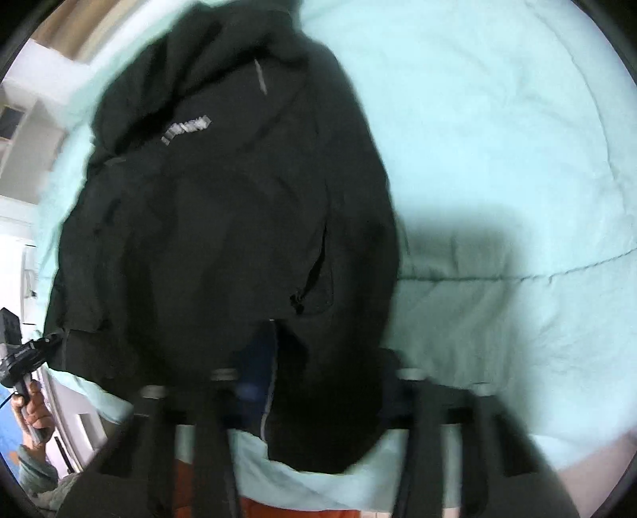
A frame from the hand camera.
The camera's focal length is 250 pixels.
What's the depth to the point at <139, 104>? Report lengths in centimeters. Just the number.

21.1

